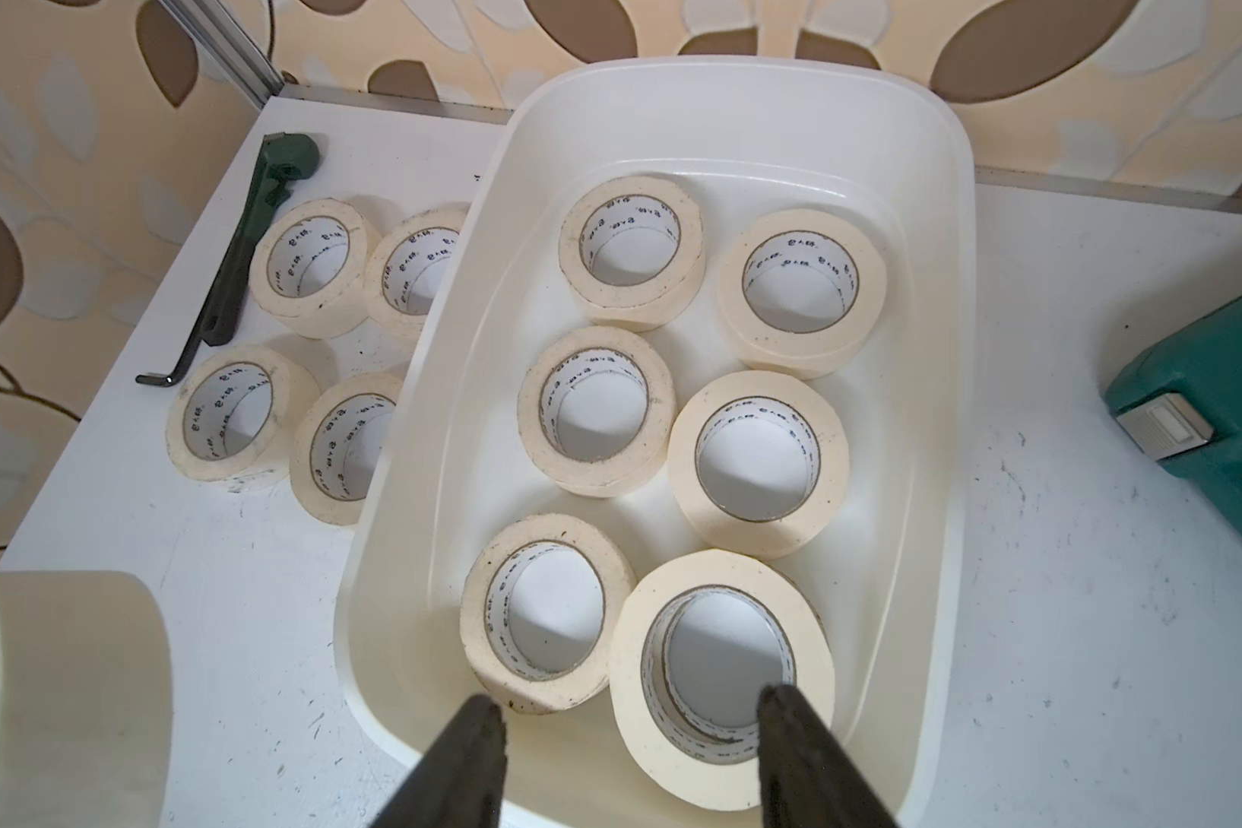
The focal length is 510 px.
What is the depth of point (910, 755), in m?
0.24
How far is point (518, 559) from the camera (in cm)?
35.7
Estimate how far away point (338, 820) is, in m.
0.34
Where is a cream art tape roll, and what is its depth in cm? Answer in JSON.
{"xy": [759, 445], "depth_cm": 37.6}
